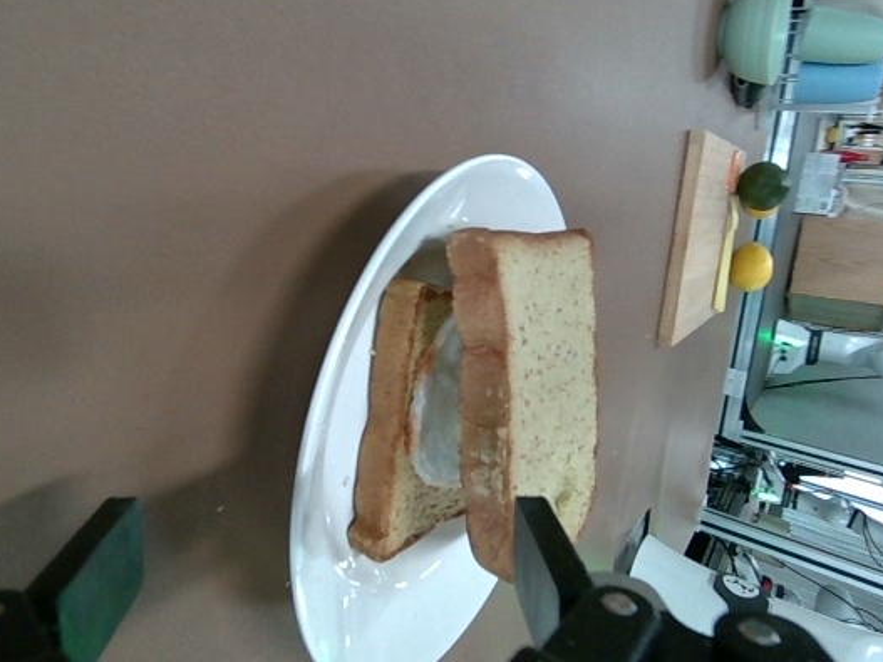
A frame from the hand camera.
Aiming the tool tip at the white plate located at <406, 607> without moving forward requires 3 cm to the right and 10 cm down.
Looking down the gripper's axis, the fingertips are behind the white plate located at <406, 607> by 11 cm.
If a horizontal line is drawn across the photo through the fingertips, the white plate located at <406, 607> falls below it.
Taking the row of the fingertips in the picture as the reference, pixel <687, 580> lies below it.
